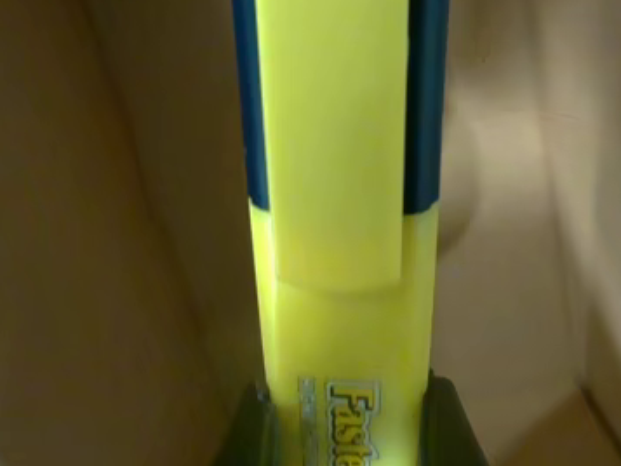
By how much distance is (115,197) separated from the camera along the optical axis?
0.172 meters

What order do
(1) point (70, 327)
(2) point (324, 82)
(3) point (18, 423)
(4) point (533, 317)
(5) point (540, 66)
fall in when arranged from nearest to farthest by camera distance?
(2) point (324, 82), (3) point (18, 423), (1) point (70, 327), (5) point (540, 66), (4) point (533, 317)

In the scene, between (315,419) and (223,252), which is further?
(223,252)

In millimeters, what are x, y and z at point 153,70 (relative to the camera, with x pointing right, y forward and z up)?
(-48, 177, 51)

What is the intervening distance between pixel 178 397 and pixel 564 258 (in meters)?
0.134

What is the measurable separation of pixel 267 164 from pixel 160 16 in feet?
0.413

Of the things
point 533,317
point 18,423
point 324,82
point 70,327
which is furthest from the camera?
point 533,317

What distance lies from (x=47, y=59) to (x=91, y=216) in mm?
42

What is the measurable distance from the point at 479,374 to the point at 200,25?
5.96 inches

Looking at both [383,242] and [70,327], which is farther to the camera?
[70,327]

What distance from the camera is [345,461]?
82 millimetres

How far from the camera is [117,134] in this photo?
17.8cm

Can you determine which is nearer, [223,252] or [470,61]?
[470,61]

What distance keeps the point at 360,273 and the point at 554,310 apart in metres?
0.145

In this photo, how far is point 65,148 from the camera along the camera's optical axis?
0.151 meters

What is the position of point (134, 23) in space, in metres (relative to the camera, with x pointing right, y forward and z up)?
(-0.053, 0.173, 0.064)

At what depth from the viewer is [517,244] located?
184 millimetres

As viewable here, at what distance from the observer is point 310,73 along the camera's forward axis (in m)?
0.062

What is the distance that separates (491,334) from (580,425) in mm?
46

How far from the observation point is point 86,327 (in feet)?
0.482

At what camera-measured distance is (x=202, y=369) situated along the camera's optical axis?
8.09 inches

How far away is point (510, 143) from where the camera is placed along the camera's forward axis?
0.173 meters

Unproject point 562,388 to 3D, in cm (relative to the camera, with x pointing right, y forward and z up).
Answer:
(9.2, 20.1, -5.6)
